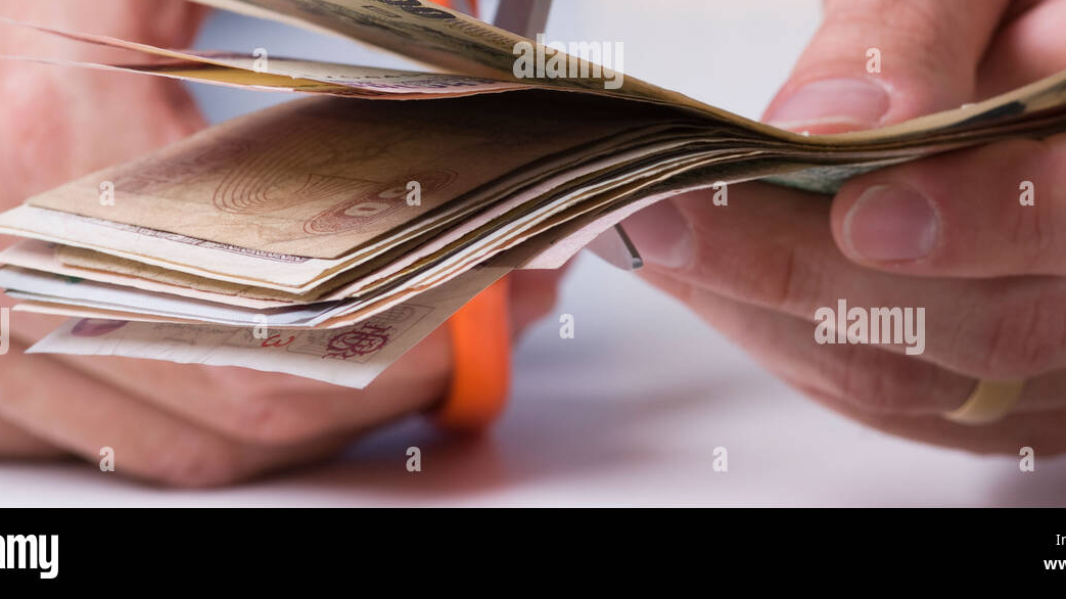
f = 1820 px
**Question:** Would you say the gold ring is behind the tan banknote at [412, 178], depth-wise, from the camera's view?
A) No
B) Yes
**Answer:** B

**Question:** How far is the point at [84, 435] from where the picture was taken?
A) 25.2 centimetres
B) 39.3 centimetres
**Answer:** A

**Question:** Please estimate how far the gold ring at [985, 403] lies from the tan banknote at [412, 178].
A) 4.3 centimetres
B) 8.8 centimetres
C) 2.1 centimetres
**Answer:** B

